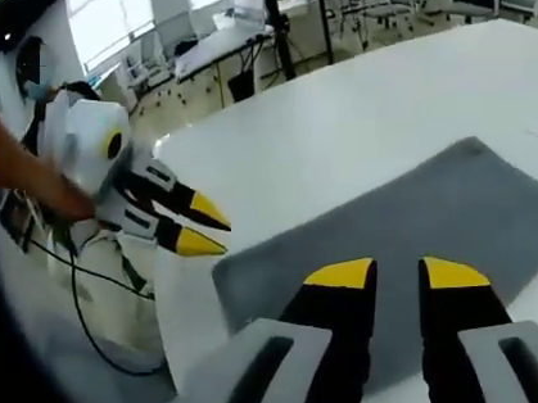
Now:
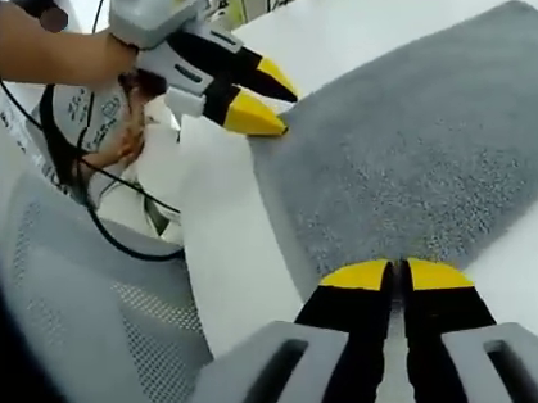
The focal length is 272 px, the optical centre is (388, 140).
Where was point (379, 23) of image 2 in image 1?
[326, 157]
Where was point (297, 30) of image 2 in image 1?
[252, 145]
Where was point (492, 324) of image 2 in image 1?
on the gripper
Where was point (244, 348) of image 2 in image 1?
on the gripper
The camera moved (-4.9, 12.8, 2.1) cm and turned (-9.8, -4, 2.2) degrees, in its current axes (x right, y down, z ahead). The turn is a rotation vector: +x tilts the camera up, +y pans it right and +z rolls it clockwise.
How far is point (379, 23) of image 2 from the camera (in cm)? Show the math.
Match in image 1: (326, 157)
Lens distortion: too large to triangulate
Depth by eye ≈ 36.1 cm
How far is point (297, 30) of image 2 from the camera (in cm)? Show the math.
Match in image 1: (252, 145)
Lens distortion: too large to triangulate
Depth by eye ≈ 40.9 cm
